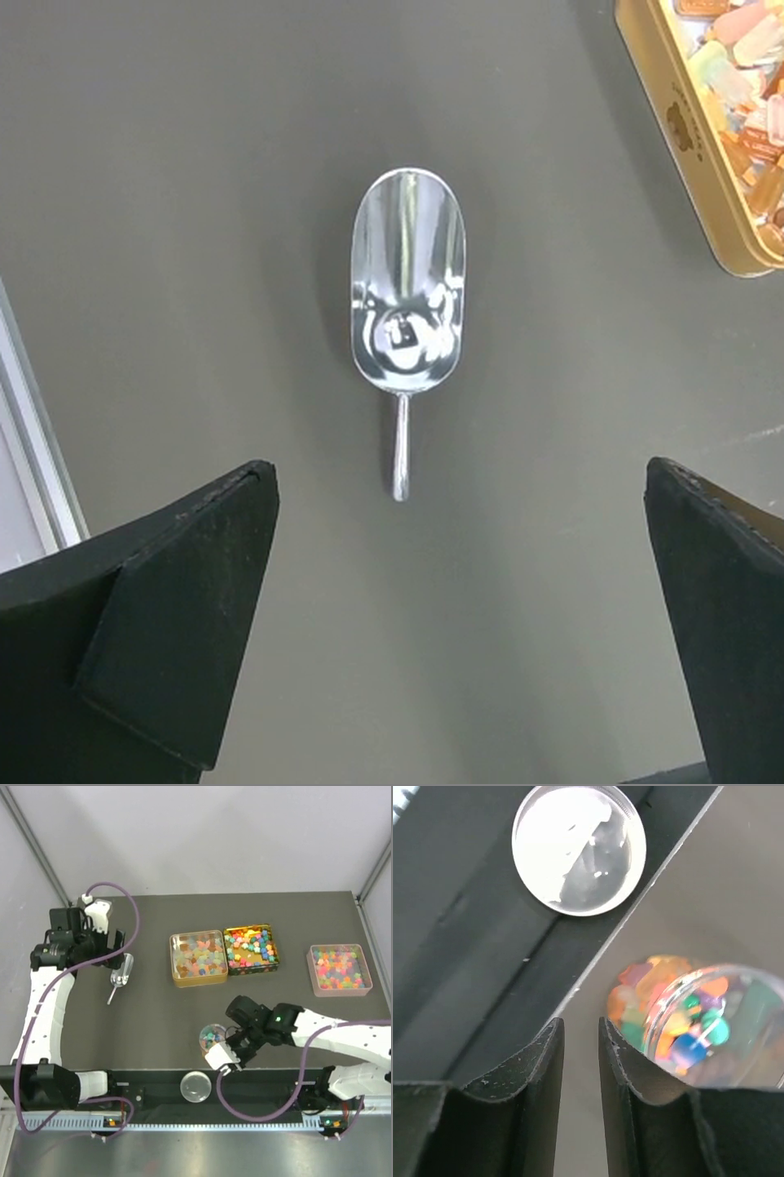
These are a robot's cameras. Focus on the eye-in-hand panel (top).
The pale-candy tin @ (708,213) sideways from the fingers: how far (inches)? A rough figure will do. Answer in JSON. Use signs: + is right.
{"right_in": 5}
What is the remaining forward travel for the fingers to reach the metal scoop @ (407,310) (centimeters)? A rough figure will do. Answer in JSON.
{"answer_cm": 17}
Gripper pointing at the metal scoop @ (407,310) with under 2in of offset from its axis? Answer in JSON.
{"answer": false}
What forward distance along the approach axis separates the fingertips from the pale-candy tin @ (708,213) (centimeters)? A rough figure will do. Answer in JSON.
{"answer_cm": 22}
